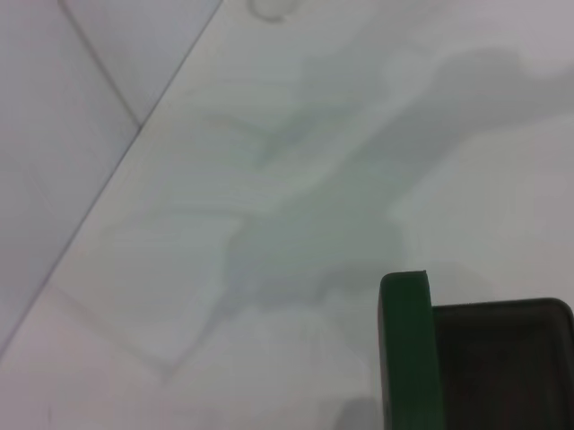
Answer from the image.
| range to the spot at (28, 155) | 0.412 metres |
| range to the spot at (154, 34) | 0.546 metres |
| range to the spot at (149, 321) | 0.364 metres |
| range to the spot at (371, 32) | 0.513 metres |
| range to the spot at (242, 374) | 0.319 metres |
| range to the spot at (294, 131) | 0.460 metres |
